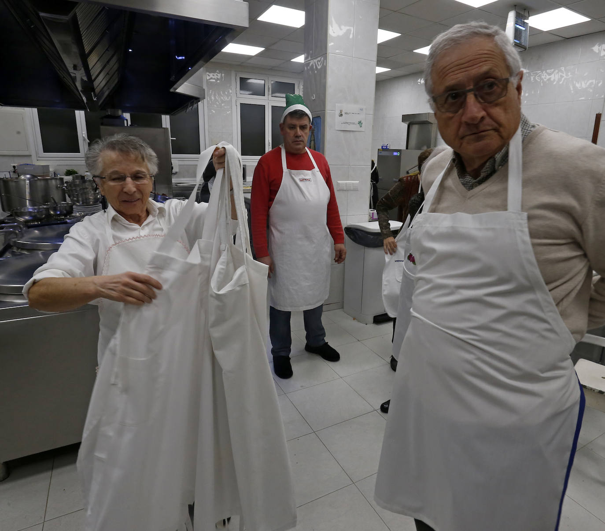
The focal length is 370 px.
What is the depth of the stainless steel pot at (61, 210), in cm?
228.3
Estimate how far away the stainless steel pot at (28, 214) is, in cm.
210.5
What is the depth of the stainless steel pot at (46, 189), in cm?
241.6
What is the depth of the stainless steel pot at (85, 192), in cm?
302.3
